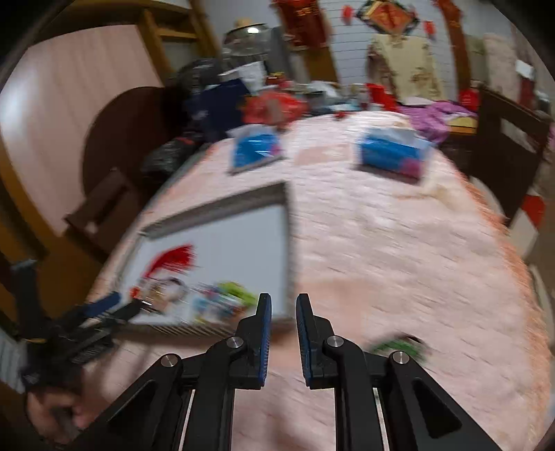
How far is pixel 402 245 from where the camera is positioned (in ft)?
0.73

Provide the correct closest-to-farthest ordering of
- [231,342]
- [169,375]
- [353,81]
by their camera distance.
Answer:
[169,375]
[231,342]
[353,81]

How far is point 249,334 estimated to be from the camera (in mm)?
84

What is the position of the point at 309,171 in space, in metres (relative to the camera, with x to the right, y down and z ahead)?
(0.059, -0.149, 0.404)

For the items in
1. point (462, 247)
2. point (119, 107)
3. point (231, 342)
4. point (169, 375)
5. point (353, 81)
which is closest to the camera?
point (169, 375)

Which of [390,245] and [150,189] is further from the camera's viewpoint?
[150,189]

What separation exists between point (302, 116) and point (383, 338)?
783 mm

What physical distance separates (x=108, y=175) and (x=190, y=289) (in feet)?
2.97

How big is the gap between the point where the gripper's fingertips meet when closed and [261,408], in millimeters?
110

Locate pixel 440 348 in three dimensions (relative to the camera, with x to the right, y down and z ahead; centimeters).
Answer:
(14.4, 9.1, 13.5)

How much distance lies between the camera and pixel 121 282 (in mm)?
313

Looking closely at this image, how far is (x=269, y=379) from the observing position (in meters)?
0.17

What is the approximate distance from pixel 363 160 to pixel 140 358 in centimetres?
48.6

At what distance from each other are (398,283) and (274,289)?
135 mm

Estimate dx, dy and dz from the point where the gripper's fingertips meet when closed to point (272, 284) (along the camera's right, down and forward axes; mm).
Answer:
(-9, 7, 112)

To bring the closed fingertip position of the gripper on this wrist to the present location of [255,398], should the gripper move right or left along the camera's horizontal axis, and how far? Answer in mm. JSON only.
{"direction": "left", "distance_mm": 22}

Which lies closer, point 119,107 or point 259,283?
point 259,283

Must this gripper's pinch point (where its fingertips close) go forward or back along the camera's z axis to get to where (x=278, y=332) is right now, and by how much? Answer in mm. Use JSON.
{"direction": "forward", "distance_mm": 71}

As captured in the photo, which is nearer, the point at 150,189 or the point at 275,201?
the point at 275,201

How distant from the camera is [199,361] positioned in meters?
0.07

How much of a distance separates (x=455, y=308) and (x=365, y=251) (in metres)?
0.12

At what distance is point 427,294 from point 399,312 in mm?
38

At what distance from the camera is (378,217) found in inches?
10.52

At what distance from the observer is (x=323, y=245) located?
0.26 metres

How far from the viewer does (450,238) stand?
204mm

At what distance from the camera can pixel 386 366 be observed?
0.06 meters

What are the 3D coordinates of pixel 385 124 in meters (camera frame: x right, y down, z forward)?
(0.319, -0.366, 0.509)
